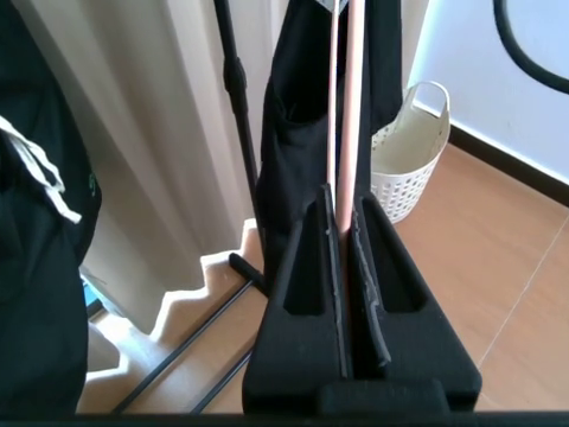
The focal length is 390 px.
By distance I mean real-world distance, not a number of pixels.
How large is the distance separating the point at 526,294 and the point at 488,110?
2.187 feet

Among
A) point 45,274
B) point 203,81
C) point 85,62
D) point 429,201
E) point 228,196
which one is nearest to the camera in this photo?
point 45,274

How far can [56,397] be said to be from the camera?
0.481 m

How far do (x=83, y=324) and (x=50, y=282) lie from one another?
0.331 feet

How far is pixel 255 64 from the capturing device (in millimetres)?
869

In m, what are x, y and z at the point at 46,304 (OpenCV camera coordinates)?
(-0.273, 0.105, 0.457)

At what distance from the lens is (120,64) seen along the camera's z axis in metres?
0.633

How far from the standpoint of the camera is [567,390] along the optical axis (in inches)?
39.91

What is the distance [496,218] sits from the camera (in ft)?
4.409

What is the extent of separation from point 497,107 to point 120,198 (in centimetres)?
127.3

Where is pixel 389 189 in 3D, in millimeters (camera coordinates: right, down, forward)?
(316, -73, 1137)

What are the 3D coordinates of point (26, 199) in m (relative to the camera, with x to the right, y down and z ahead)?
(-0.261, -0.014, 0.405)

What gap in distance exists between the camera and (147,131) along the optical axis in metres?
0.754

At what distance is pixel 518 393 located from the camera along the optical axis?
101.6cm

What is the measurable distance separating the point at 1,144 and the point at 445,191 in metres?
1.378

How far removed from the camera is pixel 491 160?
4.807 feet

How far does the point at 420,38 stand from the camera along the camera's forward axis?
54.02 inches

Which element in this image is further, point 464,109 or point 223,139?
point 464,109

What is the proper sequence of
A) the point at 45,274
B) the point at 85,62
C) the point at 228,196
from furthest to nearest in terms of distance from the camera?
the point at 228,196 → the point at 85,62 → the point at 45,274

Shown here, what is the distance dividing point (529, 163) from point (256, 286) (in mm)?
1093

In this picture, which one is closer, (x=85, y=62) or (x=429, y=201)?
(x=85, y=62)

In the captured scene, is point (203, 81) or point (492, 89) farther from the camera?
point (492, 89)

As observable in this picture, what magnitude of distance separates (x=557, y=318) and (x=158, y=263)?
1201 mm
